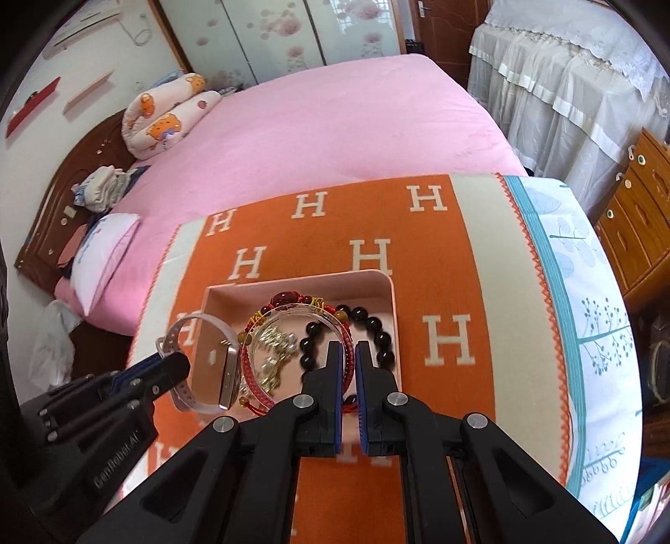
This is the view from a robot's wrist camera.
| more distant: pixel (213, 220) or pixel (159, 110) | pixel (159, 110) |
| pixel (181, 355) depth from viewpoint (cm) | 14.0 |
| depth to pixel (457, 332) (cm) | 20.9 |
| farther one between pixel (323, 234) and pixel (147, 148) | pixel (147, 148) |
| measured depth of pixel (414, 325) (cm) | 22.1 |
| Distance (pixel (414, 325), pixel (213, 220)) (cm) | 34.0 |
